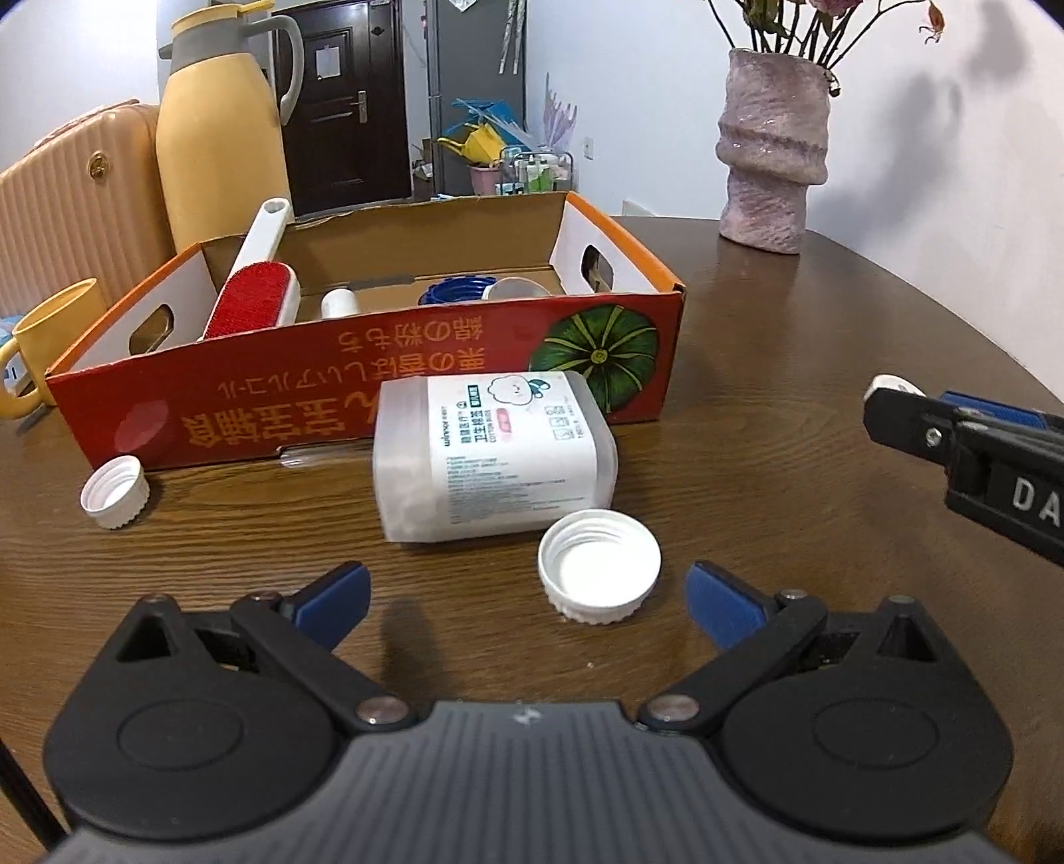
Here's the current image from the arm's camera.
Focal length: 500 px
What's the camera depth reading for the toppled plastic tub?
163 millimeters

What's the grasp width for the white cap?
41 millimeters

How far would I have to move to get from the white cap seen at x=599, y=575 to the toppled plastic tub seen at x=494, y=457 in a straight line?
52 millimeters

